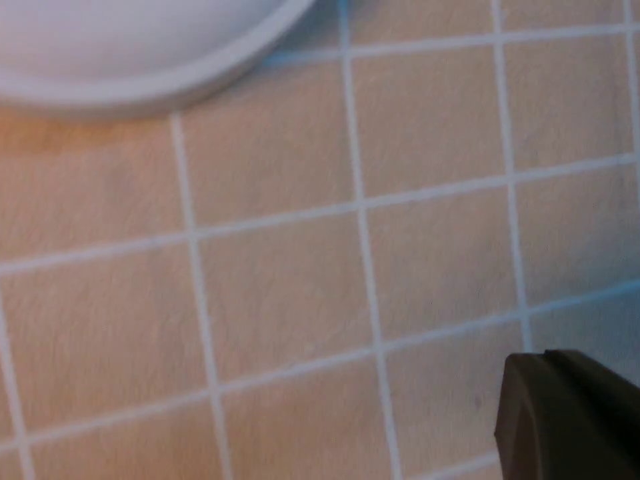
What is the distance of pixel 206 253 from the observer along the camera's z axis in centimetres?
16.7

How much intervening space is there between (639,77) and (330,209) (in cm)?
11.7

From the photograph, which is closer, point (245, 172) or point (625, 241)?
point (245, 172)

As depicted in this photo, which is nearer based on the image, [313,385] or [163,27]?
[163,27]

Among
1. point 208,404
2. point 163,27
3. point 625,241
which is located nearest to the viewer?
point 163,27

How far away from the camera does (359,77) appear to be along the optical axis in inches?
6.97

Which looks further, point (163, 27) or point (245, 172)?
point (245, 172)

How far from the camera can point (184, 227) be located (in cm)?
16.5

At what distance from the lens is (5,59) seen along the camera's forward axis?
0.128 metres

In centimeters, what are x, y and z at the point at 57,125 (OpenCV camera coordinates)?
(-6.7, -3.0, 15.6)

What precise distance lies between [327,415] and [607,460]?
101 millimetres

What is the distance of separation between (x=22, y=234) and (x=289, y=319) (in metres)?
0.074

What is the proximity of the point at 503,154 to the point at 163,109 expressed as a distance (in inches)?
4.14

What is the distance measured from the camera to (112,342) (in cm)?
16.2

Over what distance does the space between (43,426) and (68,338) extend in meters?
0.024

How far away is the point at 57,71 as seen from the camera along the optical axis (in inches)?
5.12

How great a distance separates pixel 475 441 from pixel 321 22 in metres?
0.137

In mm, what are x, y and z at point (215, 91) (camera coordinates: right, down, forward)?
(-27, -39, 159)

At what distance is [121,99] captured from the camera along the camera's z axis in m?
0.133

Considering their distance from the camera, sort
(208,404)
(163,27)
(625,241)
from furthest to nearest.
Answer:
(625,241) → (208,404) → (163,27)

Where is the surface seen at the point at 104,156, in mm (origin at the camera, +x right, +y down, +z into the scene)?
(-57, -22, 159)

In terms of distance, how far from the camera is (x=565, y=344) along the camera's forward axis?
0.200m

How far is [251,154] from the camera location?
0.556 feet
